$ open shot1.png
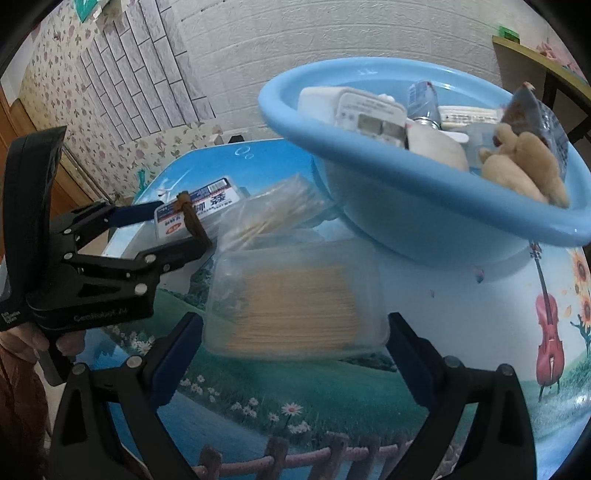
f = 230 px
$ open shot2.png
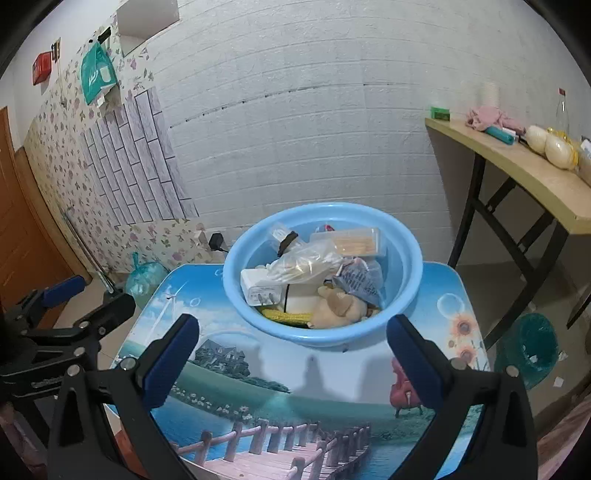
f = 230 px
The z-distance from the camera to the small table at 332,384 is 23 centimeters.
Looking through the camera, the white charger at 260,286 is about 24 centimeters away.
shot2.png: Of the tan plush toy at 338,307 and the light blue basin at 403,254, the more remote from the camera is the light blue basin.
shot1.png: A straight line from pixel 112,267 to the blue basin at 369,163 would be 14 centimeters long.
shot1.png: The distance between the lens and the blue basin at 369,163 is 6 centimeters.
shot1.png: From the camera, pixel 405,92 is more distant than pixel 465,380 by 13 centimeters.
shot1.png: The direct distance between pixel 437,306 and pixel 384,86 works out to 22 centimeters.
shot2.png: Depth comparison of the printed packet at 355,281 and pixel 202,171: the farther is pixel 202,171.
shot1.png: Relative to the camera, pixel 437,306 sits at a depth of 12 centimeters.
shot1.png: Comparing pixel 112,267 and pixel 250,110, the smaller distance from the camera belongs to pixel 112,267.
